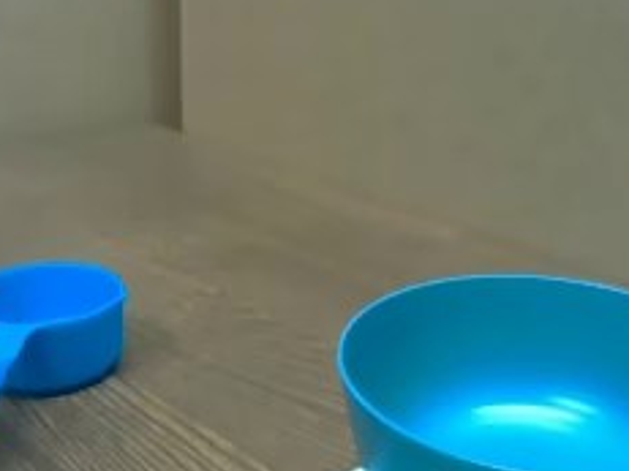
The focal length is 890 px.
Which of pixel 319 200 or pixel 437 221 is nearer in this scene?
pixel 437 221

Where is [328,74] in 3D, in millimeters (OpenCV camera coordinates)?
(17, -157, 899)

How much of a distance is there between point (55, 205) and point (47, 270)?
0.276 m

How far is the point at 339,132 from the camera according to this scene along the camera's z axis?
0.904 m

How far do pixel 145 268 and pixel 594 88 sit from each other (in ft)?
1.224

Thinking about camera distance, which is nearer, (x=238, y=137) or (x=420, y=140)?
(x=420, y=140)

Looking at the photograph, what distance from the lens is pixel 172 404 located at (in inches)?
19.75

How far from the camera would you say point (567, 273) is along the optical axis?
2.309 feet

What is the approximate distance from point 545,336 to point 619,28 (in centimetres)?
34.2

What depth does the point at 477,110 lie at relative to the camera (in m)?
0.770

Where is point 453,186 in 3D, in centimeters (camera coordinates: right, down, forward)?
(12.8, -4.4, 80.4)

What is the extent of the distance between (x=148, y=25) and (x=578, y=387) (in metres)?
0.831

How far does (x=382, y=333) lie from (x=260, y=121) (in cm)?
63.6

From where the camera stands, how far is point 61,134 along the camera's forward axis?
42.18 inches

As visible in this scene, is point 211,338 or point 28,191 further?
point 28,191

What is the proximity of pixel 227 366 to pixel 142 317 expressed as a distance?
91mm

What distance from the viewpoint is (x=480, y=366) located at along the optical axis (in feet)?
1.350

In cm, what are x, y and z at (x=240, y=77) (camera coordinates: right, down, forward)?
(-7.5, -16.9, 100.2)

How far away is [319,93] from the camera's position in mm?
913

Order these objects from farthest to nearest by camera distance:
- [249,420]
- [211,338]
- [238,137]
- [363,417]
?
[238,137] → [211,338] → [249,420] → [363,417]

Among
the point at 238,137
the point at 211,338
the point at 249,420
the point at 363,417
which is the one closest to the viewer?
the point at 363,417

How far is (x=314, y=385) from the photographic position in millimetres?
526

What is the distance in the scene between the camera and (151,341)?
0.576m
